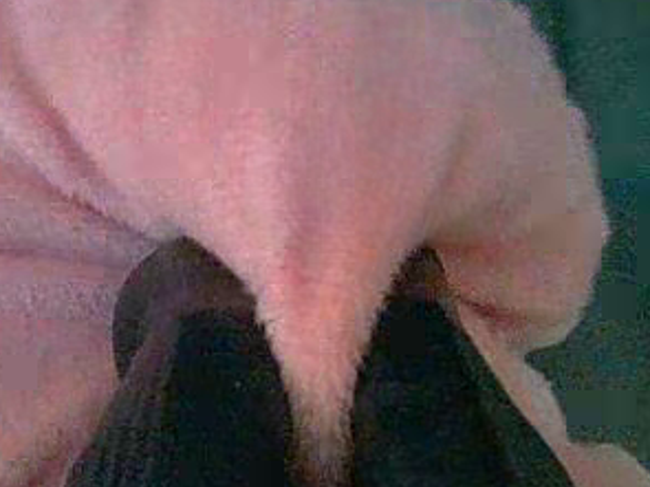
Estimate how far from the lens the point at 406,417 is. Give it in centimetres. Number only.
6.6
Is the point at 360,137 at a shallower depth than the point at 562,230? True or false?
true
Depth of the point at 536,307 from the viewer, in centimetres? Number only.
10.6
How far away from the viewer does the point at 417,201 sit, in centimetres? Number only.
8.1
What's the depth of the point at 142,184 in this frame, in centimetres? Number only.
8.9
